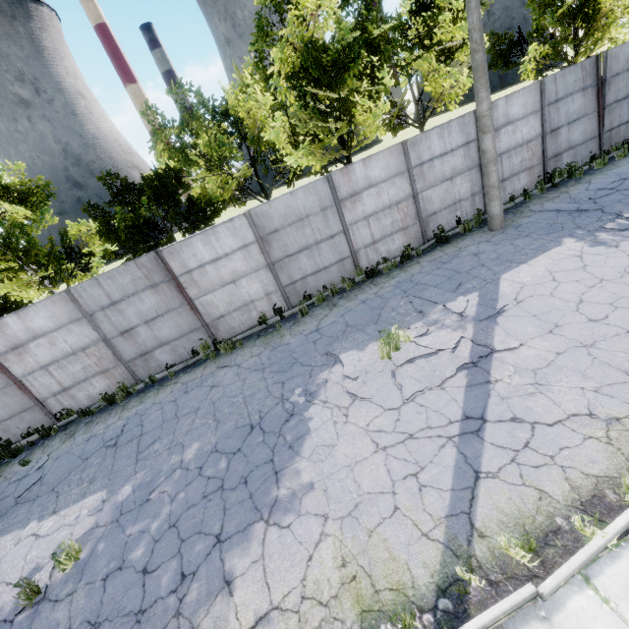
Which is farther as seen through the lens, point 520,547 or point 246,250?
point 246,250

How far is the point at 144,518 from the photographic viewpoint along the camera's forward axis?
19.3 ft

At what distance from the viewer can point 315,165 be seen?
13.1 m

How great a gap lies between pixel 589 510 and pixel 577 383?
2075 millimetres

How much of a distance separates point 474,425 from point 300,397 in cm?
360

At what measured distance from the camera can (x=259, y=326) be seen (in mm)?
10922

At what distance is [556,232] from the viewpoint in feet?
30.5

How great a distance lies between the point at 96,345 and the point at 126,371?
1.26 metres

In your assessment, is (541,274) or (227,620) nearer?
(227,620)

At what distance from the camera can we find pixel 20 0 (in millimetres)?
53500

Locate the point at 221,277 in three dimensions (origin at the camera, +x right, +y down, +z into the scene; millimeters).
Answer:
(-3041, -1207, 10297)

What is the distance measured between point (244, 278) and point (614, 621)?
33.0 ft

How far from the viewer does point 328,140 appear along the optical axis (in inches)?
422

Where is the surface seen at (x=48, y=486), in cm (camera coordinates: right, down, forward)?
(-658, 427, 779)

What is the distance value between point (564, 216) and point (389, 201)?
5465 mm

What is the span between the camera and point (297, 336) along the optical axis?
9.66 m

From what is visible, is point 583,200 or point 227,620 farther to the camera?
point 583,200

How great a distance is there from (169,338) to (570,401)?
34.8 feet

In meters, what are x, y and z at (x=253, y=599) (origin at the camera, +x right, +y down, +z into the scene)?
(-0.81, 3.73, 4.12)

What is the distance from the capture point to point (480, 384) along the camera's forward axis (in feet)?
18.7

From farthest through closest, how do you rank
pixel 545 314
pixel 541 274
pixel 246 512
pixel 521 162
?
pixel 521 162, pixel 541 274, pixel 545 314, pixel 246 512

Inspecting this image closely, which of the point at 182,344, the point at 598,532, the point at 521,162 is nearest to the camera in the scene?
the point at 598,532

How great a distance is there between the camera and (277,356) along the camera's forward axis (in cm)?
910
